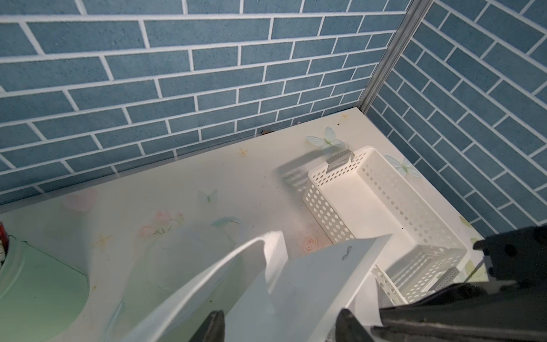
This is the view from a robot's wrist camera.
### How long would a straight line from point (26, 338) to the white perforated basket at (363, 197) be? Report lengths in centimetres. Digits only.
62.5

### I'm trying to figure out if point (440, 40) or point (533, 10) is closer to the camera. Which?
point (533, 10)

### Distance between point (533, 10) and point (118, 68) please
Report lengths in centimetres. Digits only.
77.7

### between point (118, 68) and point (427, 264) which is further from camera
point (427, 264)

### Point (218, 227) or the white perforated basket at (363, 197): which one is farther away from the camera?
white perforated basket at (363, 197)

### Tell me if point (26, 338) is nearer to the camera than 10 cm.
No

